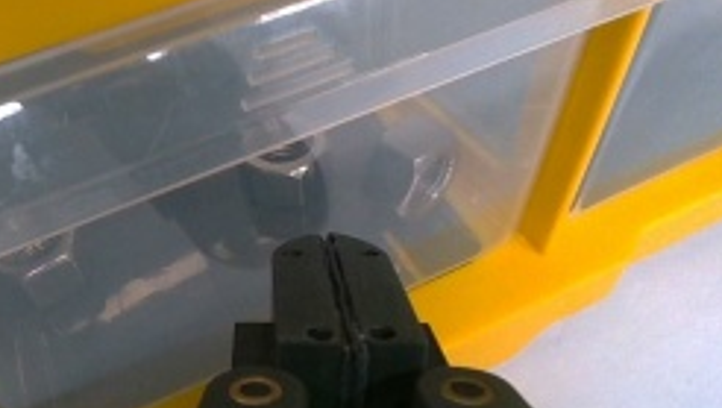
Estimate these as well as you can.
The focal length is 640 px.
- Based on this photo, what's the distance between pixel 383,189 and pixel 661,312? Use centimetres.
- 10.5 cm.
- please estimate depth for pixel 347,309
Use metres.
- 0.083 m.
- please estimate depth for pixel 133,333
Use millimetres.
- 101 mm.
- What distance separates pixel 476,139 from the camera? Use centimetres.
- 11.4 cm.
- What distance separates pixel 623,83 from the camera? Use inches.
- 4.5 in.
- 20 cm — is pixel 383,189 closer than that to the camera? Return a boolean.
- True
